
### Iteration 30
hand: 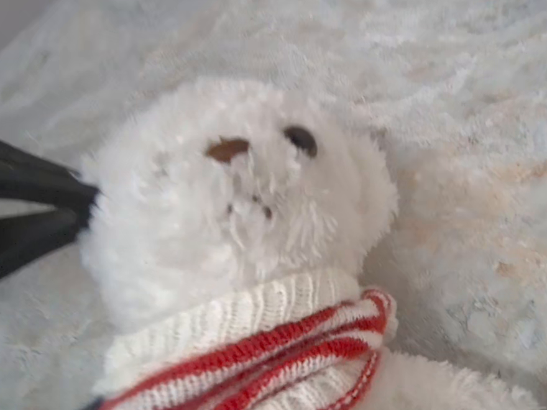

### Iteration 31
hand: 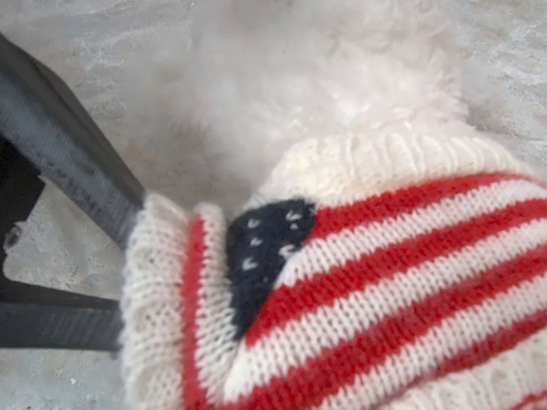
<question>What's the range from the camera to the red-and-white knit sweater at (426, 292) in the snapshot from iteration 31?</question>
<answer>9.0 centimetres or so.</answer>
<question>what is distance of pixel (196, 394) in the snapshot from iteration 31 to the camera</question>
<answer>It's 8.7 centimetres away.</answer>
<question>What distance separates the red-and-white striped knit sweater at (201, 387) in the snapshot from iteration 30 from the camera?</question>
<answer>12.8 centimetres from the camera.</answer>
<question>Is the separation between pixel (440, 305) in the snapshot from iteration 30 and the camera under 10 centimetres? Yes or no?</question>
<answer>no</answer>
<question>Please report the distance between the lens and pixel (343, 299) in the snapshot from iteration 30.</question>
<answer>Pixel (343, 299) in the snapshot from iteration 30 sits about 15.3 centimetres away.</answer>
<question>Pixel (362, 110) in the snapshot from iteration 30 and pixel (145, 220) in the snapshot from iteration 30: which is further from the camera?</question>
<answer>Looks like pixel (362, 110) in the snapshot from iteration 30.</answer>
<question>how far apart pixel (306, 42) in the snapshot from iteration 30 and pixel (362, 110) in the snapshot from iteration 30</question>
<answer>roughly 9.2 centimetres</answer>
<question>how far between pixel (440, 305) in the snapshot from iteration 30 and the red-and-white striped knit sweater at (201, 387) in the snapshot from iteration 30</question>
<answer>They're about 13.7 centimetres apart.</answer>
